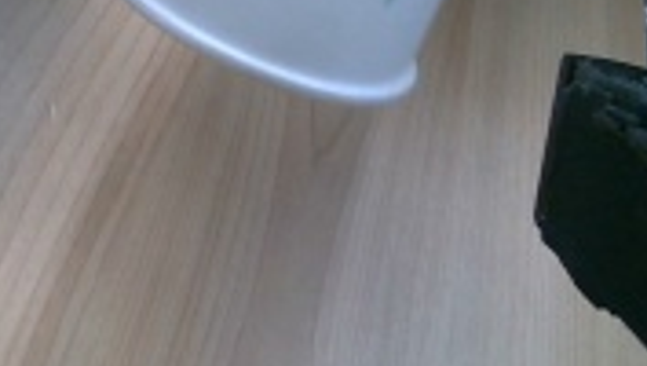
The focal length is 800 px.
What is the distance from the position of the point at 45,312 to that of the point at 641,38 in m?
0.274

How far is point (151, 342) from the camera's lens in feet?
0.663

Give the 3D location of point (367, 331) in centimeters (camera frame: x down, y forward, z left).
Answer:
(4.0, 23.4, -1.1)

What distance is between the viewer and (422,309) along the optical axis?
246mm

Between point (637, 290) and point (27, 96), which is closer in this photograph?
point (637, 290)

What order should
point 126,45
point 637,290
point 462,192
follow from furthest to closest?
point 462,192 → point 126,45 → point 637,290

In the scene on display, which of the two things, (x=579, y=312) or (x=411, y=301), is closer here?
(x=411, y=301)

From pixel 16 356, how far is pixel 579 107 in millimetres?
148

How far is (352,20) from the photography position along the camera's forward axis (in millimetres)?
139

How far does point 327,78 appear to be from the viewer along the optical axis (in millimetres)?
144

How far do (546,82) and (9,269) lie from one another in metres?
0.211

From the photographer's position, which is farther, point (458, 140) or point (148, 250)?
point (458, 140)

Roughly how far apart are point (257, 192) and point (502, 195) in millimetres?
89

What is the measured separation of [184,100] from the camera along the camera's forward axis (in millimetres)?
237

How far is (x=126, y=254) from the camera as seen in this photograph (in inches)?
8.21

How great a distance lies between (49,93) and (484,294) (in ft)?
0.470

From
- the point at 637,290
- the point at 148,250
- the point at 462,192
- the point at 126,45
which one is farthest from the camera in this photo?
the point at 462,192

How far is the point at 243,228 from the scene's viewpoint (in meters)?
0.228

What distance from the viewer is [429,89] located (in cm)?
28.6

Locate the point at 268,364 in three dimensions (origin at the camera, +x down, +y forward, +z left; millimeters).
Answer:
(47, 215, 15)

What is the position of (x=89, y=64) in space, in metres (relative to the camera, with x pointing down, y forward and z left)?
(-0.035, 0.227, 0.069)

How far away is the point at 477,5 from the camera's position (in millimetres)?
318

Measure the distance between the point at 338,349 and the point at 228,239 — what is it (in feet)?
0.136
